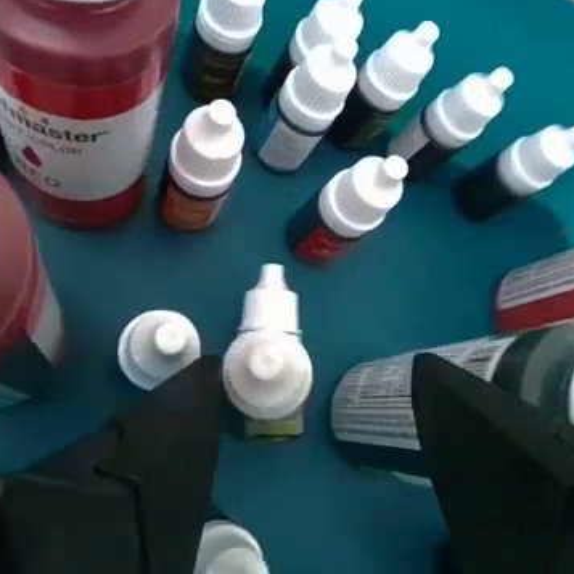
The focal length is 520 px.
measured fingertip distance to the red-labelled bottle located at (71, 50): 8 cm
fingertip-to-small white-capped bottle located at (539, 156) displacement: right: 7 cm, then up: 4 cm, then forward: 7 cm
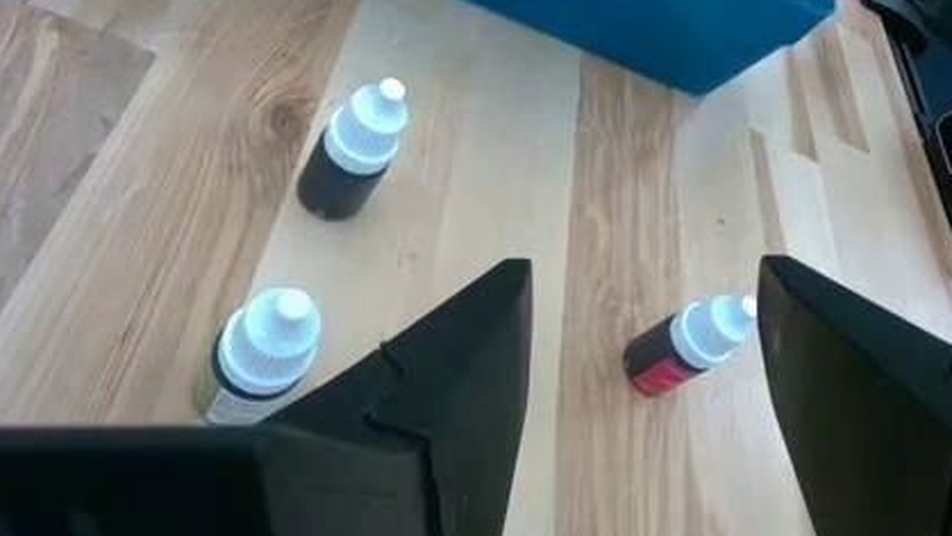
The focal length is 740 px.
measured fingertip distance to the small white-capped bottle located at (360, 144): 10 cm
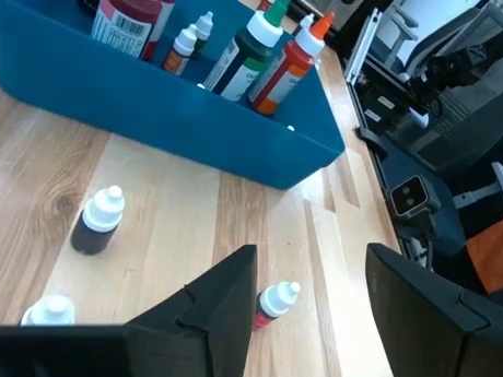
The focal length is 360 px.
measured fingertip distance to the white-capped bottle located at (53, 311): 10 cm
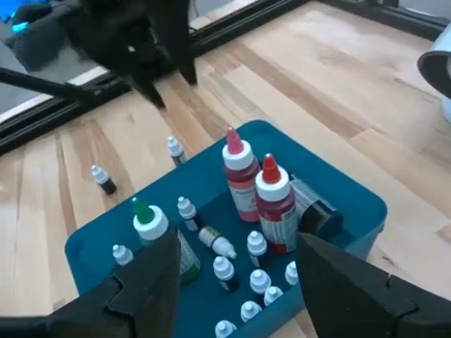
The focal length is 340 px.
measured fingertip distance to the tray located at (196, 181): 26 cm
